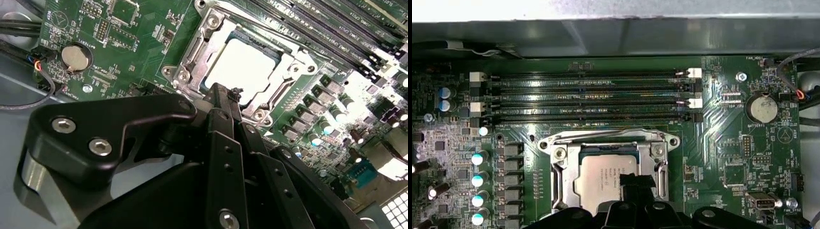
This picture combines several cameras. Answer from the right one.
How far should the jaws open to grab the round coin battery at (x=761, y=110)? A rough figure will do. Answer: 1 in
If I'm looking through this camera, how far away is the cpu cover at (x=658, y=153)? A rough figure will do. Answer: 8 in
